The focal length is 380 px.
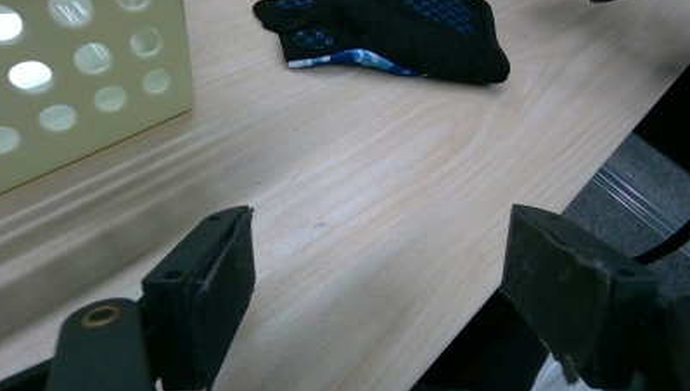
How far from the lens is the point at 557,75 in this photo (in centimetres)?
21.7

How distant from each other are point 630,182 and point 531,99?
1223 millimetres

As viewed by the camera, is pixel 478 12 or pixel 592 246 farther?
pixel 478 12

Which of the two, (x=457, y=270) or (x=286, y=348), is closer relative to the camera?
(x=286, y=348)

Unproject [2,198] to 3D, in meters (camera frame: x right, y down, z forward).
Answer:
(-0.105, 0.001, 0.117)

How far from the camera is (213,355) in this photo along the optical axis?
6.9 centimetres

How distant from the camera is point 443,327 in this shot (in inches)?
4.87

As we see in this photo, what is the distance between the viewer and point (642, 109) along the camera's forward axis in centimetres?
21.6

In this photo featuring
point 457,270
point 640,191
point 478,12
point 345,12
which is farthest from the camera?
point 640,191

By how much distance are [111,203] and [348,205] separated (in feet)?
0.26

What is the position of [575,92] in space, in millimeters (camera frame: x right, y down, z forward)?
(131, -59, 211)

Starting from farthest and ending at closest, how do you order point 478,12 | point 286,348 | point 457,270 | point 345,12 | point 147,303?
1. point 478,12
2. point 345,12
3. point 457,270
4. point 286,348
5. point 147,303

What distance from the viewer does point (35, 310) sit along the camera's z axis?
0.337 feet

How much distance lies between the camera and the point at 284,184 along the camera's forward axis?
0.461ft

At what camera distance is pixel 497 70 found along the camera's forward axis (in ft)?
0.62

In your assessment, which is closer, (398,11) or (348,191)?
(348,191)

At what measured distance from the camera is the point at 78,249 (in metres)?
0.11

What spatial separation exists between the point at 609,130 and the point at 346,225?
16.2 cm

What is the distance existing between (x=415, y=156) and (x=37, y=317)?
0.451 feet

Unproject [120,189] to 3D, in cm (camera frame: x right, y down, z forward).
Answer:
(-7.5, -0.2, 12.6)

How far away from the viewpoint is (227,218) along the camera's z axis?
0.09 m

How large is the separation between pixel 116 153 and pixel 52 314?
56 millimetres

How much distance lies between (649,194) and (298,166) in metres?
1.37
